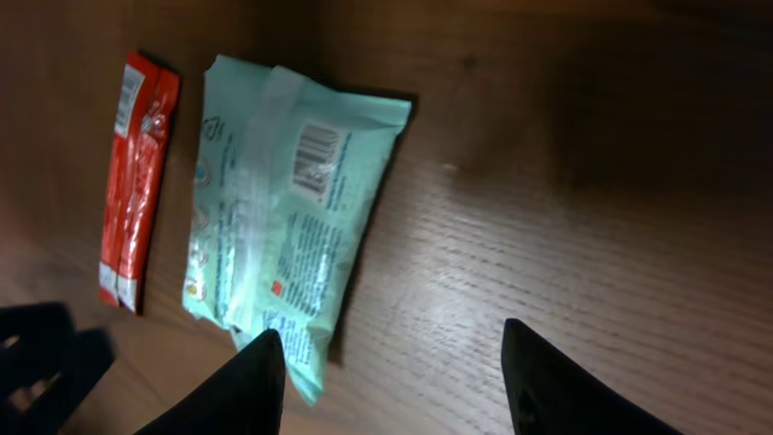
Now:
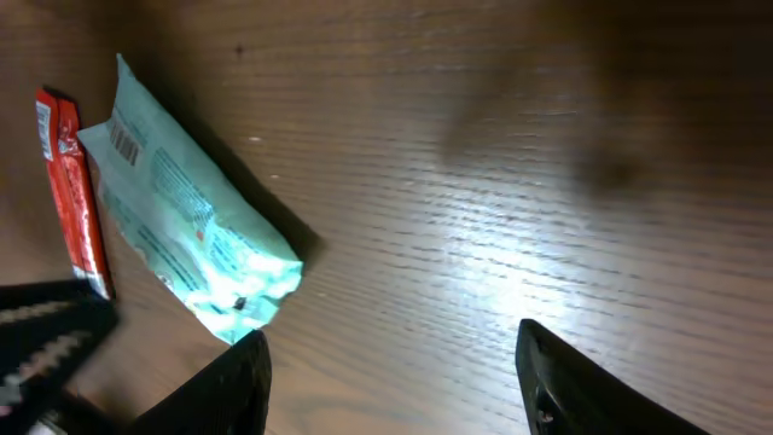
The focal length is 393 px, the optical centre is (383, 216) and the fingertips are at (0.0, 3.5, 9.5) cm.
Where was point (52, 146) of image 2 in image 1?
[132, 121]
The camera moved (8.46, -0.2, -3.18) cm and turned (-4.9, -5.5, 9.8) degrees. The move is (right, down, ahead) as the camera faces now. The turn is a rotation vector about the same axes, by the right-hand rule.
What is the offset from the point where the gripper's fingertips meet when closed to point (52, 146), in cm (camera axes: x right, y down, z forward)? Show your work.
Match in image 1: (132, 121)
Lens distortion: small
With the camera's turn undone = (132, 121) rotated by (4.9, 5.5, -9.8) degrees = (163, 131)
Disparity in x = 163 - 52 = 111 px
Pixels from centre = 163 - 383 = -220 px
Depth = (focal length × move right - pixels from centre × move ahead) / disparity = (393 × 8.46 - (-220) × (-3.18)) / 111 = (3324.78 - 699.6) / 111 = 2625.18 / 111 = 23.7 cm
Right of the camera ≈ -20.2 cm
Down from the camera ≈ -4.2 cm
Offset = (right, down, depth) - fingertips = (-20.2, -4.2, 23.7) - (0.0, 3.5, 9.5) = (-20.2, -7.7, 14.2) cm
Between the fingers? no
